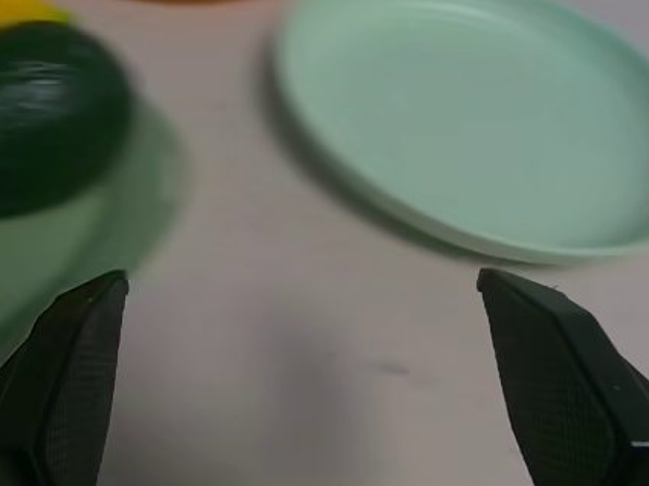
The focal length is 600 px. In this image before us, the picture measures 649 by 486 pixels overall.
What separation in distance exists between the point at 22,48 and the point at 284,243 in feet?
0.378

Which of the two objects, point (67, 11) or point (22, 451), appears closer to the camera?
point (22, 451)

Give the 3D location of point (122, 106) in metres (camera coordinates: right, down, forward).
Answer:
(-0.075, -0.051, 0.219)

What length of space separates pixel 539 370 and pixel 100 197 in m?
0.170

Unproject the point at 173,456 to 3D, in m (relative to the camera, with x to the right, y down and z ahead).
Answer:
(-0.044, 0.062, 0.171)

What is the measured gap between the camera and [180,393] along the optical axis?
0.183 m

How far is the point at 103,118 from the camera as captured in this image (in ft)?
0.692

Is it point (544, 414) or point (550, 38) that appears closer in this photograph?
point (544, 414)

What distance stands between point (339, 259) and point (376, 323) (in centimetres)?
2.9

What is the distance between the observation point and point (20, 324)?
0.181m

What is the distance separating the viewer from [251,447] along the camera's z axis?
7.03 inches

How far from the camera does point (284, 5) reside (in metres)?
0.321

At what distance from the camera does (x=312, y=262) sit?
228 mm

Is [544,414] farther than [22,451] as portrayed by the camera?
Yes

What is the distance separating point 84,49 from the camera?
0.678ft

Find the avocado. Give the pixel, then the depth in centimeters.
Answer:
(5, 119), 18.7 centimeters

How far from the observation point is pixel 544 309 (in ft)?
0.350

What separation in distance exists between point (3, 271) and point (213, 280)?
7.1cm
